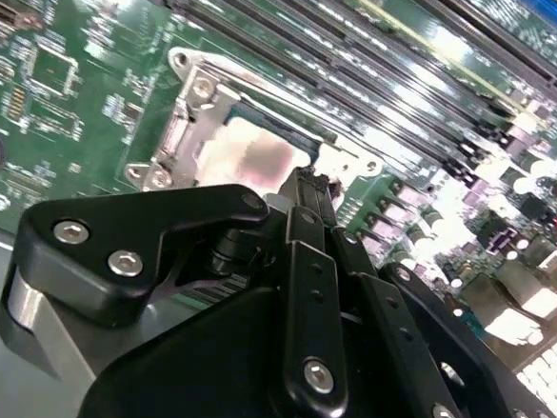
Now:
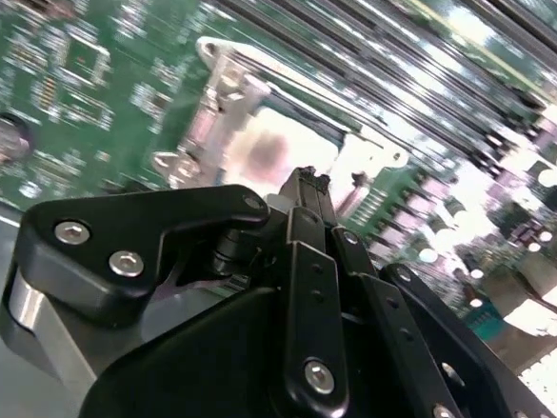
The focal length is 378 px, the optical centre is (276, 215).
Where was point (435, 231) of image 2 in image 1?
[414, 241]
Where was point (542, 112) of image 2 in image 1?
[512, 121]
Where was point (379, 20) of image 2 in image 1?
[348, 30]
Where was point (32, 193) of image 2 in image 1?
[2, 206]
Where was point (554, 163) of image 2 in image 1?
[528, 171]
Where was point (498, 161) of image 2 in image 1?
[472, 169]
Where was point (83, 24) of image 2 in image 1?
[51, 34]
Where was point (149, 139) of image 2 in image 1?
[121, 150]
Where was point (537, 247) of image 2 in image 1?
[514, 254]
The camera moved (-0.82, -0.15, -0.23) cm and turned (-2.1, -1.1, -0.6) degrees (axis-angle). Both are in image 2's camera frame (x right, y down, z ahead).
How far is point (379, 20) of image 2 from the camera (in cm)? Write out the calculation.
In image 1: (348, 30)
Lens distortion: small
Without the rotation = (348, 30) rotated by (2.1, 1.1, 0.6) degrees = (359, 13)
Disparity in x = 359 - 379 = -20 px
Pixels from centre = 359 - 276 = 83 px
Depth = (focal length · move right - pixels from centre · move ahead) / disparity = (378 · (-0.82) - 83 · (-0.23)) / (-20) = (-309.96 - (-19.09)) / (-20) = -290.87 / (-20) = 14.5 cm
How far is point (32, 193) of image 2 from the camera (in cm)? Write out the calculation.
In image 1: (2, 206)
Lens distortion: small
Without the rotation = (2, 206) rotated by (2.1, 1.1, 0.6) degrees = (13, 190)
Disparity in x = 13 - 32 = -19 px
Pixels from centre = 13 - 276 = -263 px
Depth = (focal length · move right - pixels from centre · move ahead) / disparity = (378 · (-0.82) - (-263) · (-0.23)) / (-19) = (-309.96 - 60.49) / (-19) = -370.45 / (-19) = 19.5 cm
